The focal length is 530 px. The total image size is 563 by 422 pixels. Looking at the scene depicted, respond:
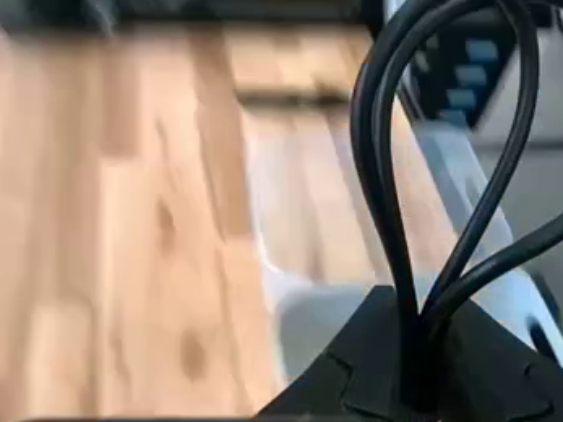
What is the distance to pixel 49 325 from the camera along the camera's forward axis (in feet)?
1.360

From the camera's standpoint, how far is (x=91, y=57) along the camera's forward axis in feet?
1.987

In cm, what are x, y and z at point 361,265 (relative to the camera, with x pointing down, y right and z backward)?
(4.9, 7.2, -46.5)

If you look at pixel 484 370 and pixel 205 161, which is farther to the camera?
pixel 205 161

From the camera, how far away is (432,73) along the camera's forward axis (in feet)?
2.441

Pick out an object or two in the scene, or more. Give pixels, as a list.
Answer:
- thin black cable (518,130)

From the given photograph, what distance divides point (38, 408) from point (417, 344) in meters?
0.357

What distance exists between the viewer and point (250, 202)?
502 mm

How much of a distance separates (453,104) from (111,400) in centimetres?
63.2

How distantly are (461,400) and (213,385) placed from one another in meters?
0.347

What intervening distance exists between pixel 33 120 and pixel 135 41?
0.511 feet

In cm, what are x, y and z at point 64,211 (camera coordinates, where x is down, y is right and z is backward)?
(0.1, -18.1, -47.8)

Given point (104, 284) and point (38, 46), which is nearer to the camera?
point (104, 284)

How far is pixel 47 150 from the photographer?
1.702 ft

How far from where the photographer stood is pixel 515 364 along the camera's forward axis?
0.067 m

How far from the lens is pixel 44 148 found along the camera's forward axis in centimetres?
52.0

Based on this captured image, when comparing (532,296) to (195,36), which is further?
(195,36)

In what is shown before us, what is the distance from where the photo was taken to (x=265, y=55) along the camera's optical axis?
63.6cm
